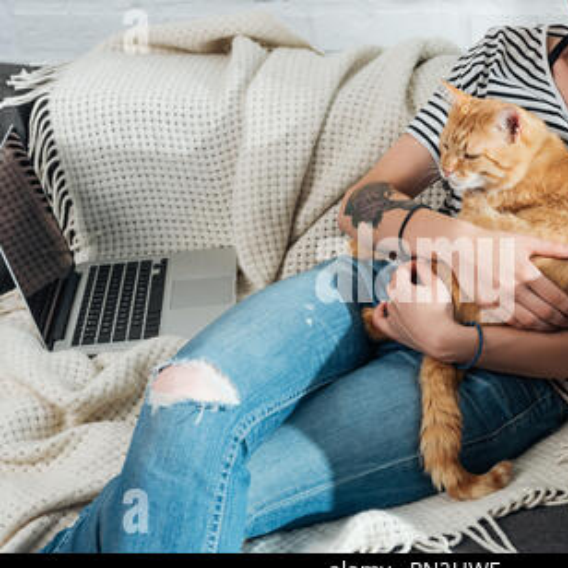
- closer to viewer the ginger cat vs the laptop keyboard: ginger cat
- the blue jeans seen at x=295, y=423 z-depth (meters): 1.70
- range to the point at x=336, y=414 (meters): 1.70
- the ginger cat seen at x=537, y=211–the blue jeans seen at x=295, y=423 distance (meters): 0.48
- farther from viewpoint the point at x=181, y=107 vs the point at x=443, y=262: point at x=181, y=107
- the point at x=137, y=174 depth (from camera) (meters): 2.26
